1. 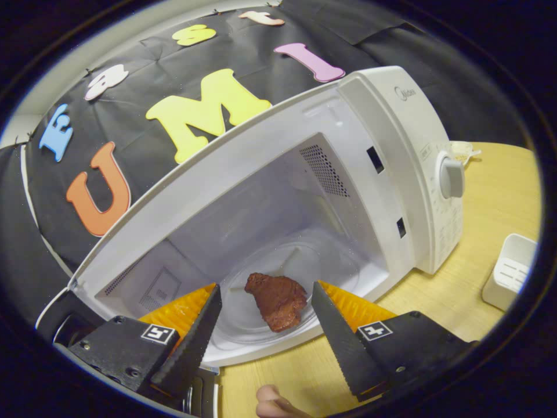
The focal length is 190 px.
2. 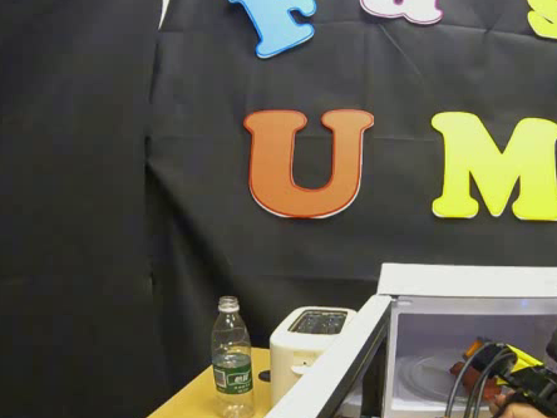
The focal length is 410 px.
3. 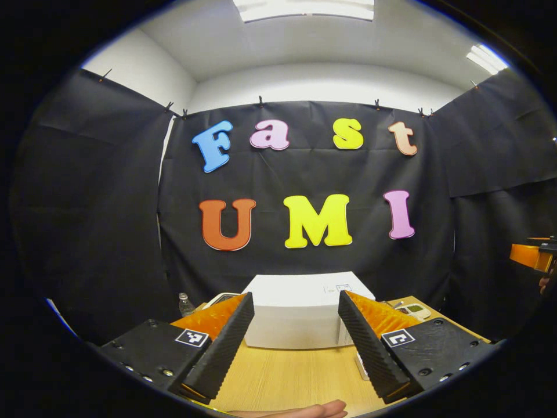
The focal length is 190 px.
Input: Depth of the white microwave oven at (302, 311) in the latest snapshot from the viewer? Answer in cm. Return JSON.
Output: {"estimate_cm": 41.0}
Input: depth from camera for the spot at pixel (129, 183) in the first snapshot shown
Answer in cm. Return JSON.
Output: {"estimate_cm": 45.6}
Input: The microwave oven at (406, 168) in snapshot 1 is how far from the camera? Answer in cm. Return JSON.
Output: {"estimate_cm": 12.1}
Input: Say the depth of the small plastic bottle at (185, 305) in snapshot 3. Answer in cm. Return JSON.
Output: {"estimate_cm": 49.0}
